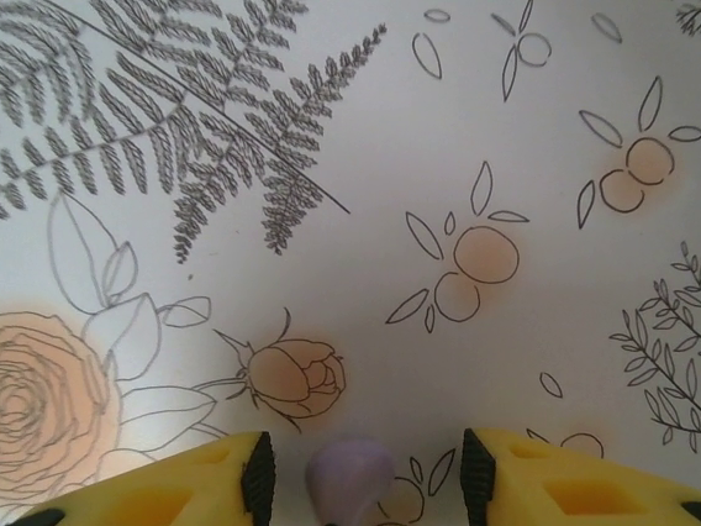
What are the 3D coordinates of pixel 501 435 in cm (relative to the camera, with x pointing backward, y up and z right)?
(-8.4, -3.0, 2.7)

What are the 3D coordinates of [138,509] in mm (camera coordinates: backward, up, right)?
(-70, -36, -31)

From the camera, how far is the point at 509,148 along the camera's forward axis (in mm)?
94

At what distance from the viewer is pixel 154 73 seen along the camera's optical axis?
98mm

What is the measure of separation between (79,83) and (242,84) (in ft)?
0.110

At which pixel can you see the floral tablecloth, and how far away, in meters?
[372, 158], 0.096 meters

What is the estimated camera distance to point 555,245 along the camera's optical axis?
0.307 feet

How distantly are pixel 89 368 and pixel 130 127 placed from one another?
49mm

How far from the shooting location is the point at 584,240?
0.093 meters

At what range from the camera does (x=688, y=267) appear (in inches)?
3.63

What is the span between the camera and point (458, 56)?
3.75 inches

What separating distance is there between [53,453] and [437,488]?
78mm

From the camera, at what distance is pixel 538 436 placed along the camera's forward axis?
0.093 metres

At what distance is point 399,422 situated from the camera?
9.5cm

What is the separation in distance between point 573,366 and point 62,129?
11.3 centimetres
